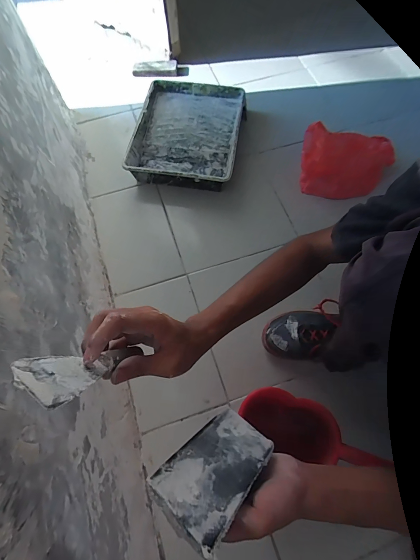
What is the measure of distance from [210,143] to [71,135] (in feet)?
1.317

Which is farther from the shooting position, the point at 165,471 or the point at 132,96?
the point at 132,96

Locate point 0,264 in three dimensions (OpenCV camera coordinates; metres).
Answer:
(-0.235, -0.017, 0.326)

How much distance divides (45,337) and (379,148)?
84.3 centimetres

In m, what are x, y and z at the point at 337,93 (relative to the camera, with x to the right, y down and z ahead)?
(0.443, -0.646, 1.005)

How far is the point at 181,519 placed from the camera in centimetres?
24.5

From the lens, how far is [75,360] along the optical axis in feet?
0.845

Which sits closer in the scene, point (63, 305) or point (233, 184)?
point (63, 305)

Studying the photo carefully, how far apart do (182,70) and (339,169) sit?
0.681 metres

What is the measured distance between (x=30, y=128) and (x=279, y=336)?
0.638m

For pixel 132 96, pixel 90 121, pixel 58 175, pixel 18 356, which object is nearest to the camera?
pixel 18 356

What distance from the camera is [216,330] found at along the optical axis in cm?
37.4

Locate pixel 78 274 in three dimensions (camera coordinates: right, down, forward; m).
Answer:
(-0.251, -0.011, 0.556)

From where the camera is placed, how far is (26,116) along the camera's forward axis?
0.555 metres

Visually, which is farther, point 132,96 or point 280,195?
point 132,96

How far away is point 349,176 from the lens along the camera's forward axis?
2.417 feet

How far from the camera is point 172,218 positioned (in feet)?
2.813

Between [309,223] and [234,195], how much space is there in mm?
231

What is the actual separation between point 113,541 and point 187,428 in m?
0.219

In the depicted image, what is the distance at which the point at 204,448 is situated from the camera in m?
0.305

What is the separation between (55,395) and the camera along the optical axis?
8.16 inches

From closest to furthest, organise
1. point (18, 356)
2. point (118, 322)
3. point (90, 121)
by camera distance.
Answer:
point (118, 322), point (18, 356), point (90, 121)

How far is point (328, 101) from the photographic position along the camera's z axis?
1013 mm
